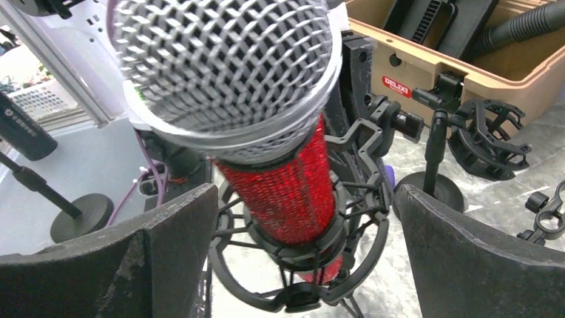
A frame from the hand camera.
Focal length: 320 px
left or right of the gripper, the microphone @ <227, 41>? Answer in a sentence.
To reach the microphone @ <227, 41>, the hand has to go left.

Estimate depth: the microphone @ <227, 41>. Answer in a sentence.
Seen from the camera, the microphone @ <227, 41> lies at a depth of 7.0 cm.

